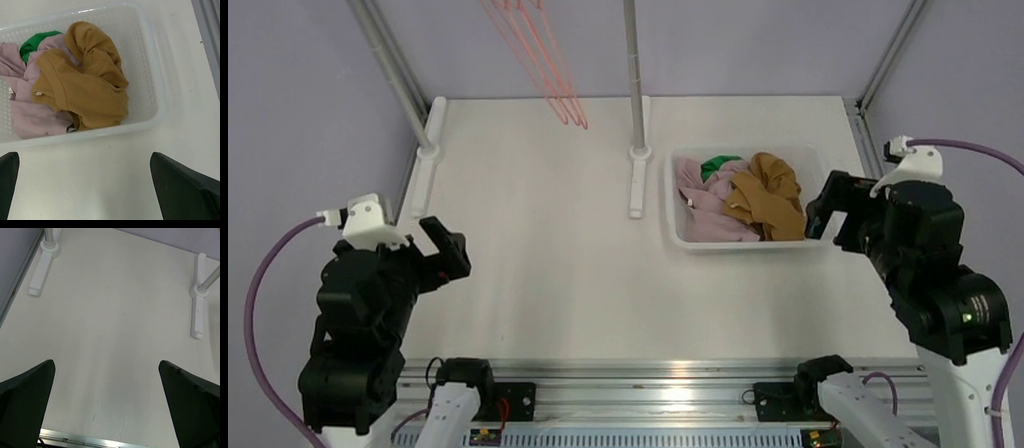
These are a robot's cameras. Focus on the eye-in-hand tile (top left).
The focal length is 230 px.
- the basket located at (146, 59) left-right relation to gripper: right
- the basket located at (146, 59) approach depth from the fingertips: 29.2cm
